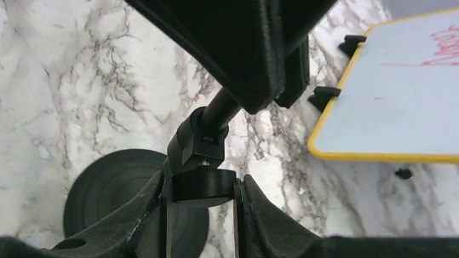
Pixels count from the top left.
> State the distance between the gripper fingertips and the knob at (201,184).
0.5 inches
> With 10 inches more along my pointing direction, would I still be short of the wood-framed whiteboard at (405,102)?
no
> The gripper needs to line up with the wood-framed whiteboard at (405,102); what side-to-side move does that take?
right 7.8 inches
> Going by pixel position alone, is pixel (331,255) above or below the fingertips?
below
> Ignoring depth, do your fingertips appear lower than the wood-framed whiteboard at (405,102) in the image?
yes
